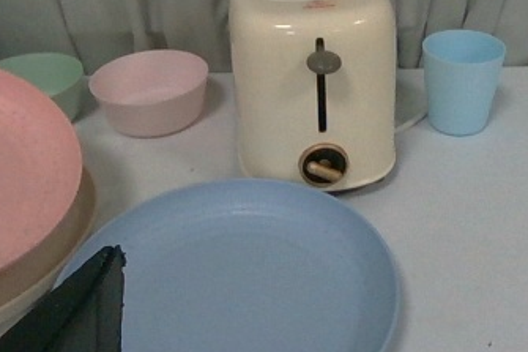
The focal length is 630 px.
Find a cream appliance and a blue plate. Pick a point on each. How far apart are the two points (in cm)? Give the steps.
Cream appliance: at (314, 57), depth ≈ 44.0 cm
Blue plate: at (262, 289), depth ≈ 43.1 cm
Gap in the image plane ≈ 16.4 cm
Depth gap = 44.0 − 43.1 = 0.9 cm
Total distance = √(gap in the image plane² + depth gap²) = √(16.4² + 0.9²) = 16.4 cm
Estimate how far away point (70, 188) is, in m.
0.44
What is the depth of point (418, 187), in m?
0.54
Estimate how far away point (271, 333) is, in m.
0.40
